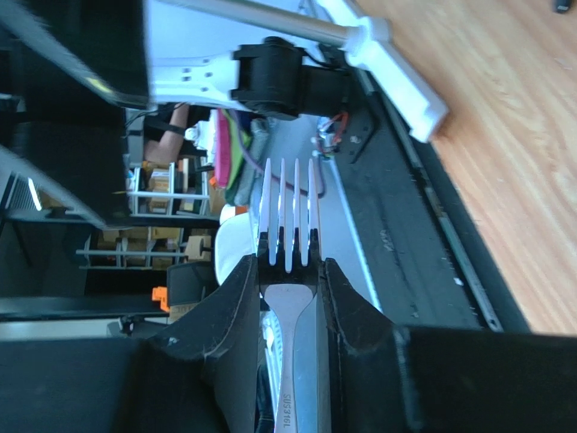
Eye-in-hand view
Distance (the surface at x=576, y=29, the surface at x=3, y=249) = 405.7 centimetres
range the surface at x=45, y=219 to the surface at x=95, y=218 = 402.7 centimetres
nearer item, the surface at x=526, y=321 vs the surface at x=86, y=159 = the surface at x=86, y=159
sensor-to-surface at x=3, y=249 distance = 330.0 centimetres
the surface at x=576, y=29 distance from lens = 24.2 centimetres
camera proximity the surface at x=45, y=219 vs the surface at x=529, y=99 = the surface at x=529, y=99
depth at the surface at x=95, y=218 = 17.4 centimetres
